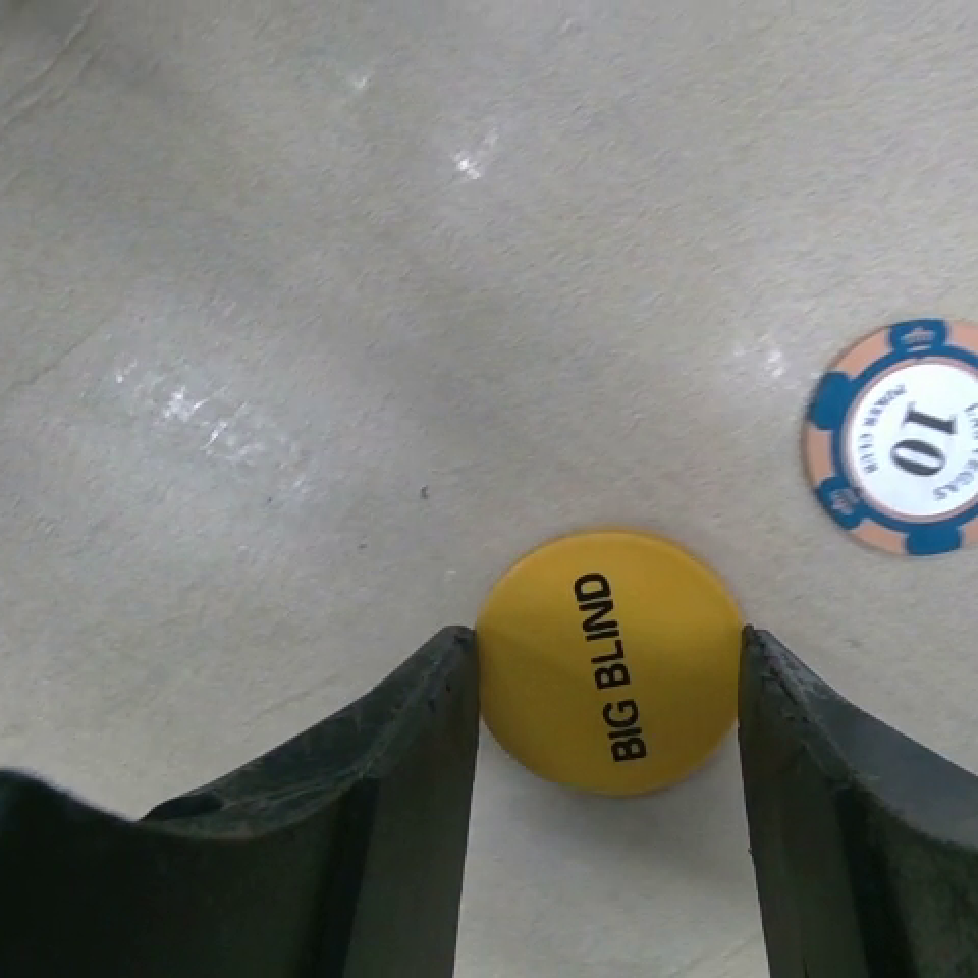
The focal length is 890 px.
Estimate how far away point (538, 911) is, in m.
0.170
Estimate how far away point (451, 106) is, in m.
0.142
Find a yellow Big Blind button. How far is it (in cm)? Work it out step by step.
Position in the image: (610, 612)
Endpoints: (609, 532), (609, 793)
Size in the image = 793 − 532 = 261 px
True size ≈ 4.6 cm
Depth = focal length × true size ÷ size in the image = 890 × 4.6 ÷ 261 = 15.7 cm
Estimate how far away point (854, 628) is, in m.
0.158
